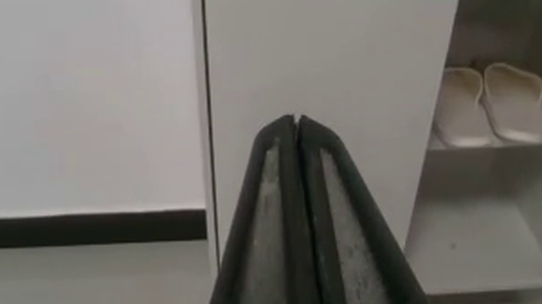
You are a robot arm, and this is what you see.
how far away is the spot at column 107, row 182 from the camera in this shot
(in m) 0.913
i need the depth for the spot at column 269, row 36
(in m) 0.517
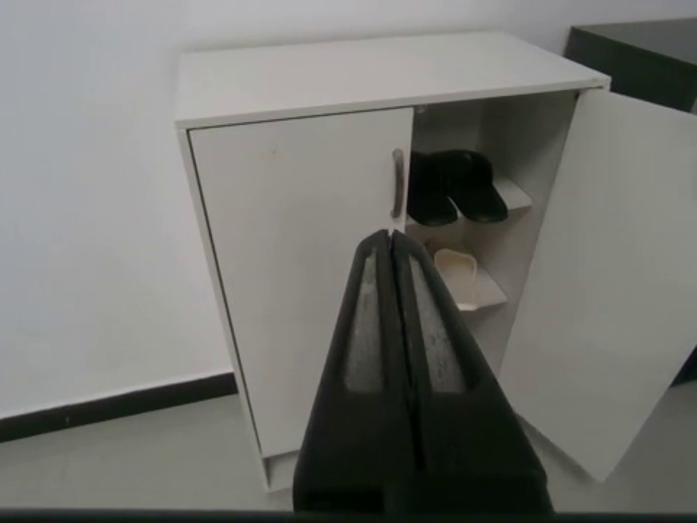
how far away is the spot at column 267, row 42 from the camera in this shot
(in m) 0.642
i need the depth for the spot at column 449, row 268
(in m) 0.827
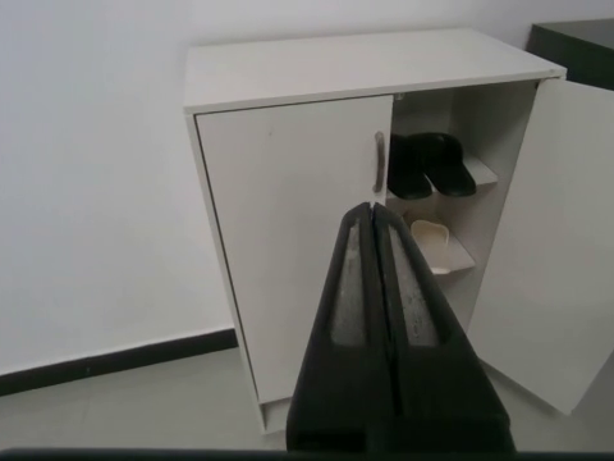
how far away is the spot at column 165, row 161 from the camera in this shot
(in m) 0.734
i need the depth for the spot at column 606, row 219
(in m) 0.529
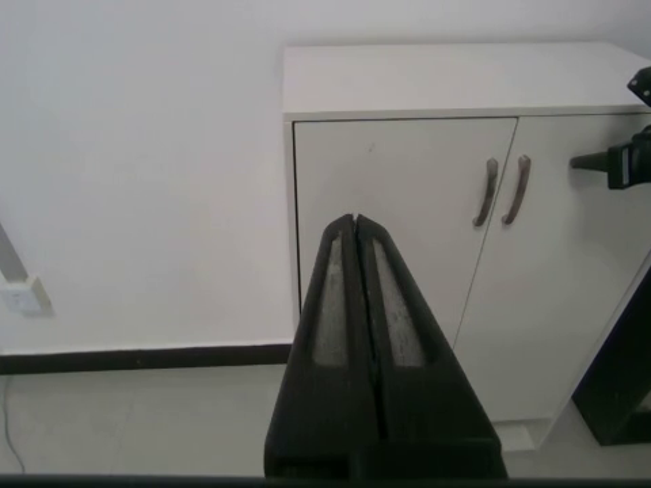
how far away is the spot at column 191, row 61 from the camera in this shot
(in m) 0.625
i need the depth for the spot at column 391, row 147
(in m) 0.449
